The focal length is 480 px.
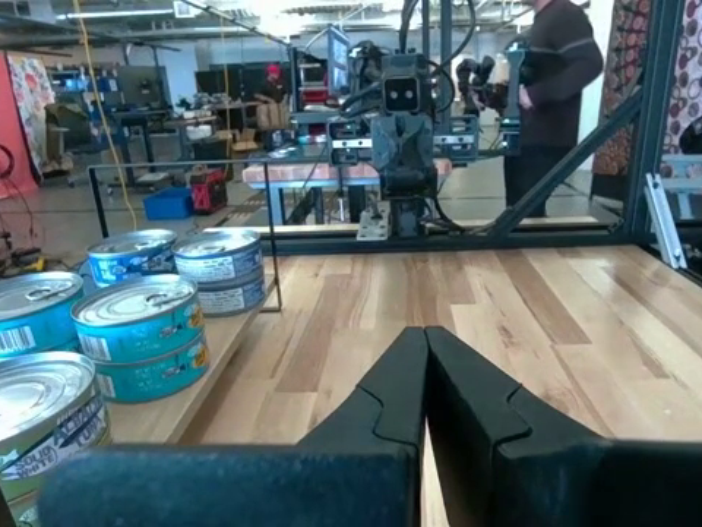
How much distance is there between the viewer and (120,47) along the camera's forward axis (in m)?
4.155

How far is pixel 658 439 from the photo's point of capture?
323 millimetres

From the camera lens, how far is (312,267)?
0.723 meters

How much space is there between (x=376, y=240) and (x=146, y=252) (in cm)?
36.8

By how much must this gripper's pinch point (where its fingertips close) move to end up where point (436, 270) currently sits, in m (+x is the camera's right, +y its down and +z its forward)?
(0.106, -0.011, 0.566)

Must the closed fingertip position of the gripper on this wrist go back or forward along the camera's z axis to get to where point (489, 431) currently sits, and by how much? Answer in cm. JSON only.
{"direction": "back", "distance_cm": 4.8}

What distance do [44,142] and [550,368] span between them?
5053 millimetres

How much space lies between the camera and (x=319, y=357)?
1.548 feet

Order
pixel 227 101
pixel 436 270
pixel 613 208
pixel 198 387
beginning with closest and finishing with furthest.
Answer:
1. pixel 198 387
2. pixel 436 270
3. pixel 613 208
4. pixel 227 101

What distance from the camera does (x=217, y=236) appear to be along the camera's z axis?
503 mm

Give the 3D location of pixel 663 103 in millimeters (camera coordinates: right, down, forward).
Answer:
(456, -234, 657)

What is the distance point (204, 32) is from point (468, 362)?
4.508m

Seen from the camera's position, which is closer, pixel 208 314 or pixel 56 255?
pixel 208 314

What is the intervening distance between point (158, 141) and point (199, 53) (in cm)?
88.1

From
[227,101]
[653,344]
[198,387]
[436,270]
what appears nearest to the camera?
[198,387]

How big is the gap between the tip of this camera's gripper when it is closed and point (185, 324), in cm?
27.8

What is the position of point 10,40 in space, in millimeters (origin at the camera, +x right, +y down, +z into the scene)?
(-2841, -1870, 4172)

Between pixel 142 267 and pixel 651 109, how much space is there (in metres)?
0.708

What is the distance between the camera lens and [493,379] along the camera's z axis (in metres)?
0.075

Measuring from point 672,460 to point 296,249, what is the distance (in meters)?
0.759

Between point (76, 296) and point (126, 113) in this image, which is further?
point (126, 113)

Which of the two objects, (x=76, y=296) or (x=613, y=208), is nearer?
(x=76, y=296)

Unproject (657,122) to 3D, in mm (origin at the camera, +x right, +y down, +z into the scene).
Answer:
(453, -209, 666)

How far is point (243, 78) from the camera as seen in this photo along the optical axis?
4.080m

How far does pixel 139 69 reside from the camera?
416.8 centimetres

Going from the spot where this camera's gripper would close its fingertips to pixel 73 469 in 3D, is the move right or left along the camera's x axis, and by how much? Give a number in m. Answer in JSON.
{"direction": "left", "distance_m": 0.039}

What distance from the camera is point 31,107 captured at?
4281mm
